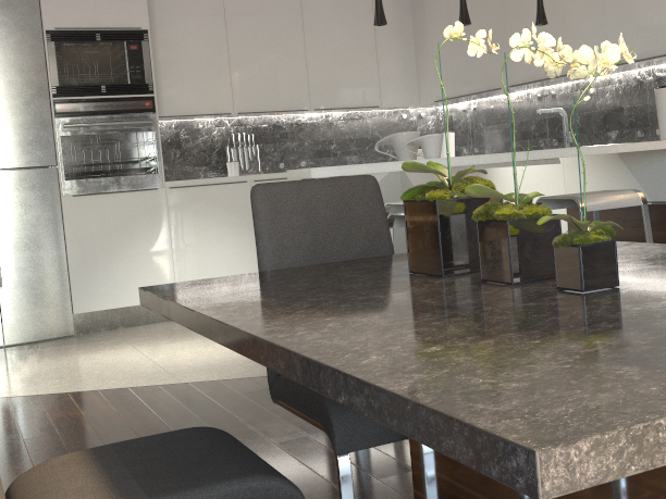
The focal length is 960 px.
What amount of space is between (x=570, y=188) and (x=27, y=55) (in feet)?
12.2

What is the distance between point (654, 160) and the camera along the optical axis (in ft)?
15.7

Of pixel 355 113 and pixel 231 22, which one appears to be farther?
pixel 355 113

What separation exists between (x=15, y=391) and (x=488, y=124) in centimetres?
414

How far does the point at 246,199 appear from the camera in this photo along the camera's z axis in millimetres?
7229

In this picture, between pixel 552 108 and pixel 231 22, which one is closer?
pixel 552 108

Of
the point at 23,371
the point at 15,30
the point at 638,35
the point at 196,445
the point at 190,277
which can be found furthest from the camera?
the point at 190,277

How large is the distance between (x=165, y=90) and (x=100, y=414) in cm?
342

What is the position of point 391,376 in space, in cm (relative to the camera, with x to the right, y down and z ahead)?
(6, 13, 102)

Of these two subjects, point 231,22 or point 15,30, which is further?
point 231,22

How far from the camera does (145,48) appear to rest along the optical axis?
6929mm

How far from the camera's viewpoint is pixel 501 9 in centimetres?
663

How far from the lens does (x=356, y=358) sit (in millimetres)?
1141

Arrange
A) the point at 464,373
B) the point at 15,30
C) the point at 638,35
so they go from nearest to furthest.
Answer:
the point at 464,373, the point at 638,35, the point at 15,30

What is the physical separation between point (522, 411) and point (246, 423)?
322cm

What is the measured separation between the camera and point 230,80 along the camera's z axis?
741cm

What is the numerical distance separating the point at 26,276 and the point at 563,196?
4113mm

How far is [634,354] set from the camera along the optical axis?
3.27 ft

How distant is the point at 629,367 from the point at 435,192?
925 millimetres

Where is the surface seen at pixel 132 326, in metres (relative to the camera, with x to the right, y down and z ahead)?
(-1.39, 0.54, 7.02)

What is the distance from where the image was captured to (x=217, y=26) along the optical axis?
7351mm

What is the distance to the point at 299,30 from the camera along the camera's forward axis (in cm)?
758

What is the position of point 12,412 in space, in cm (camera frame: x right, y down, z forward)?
(-144, 74, 465)
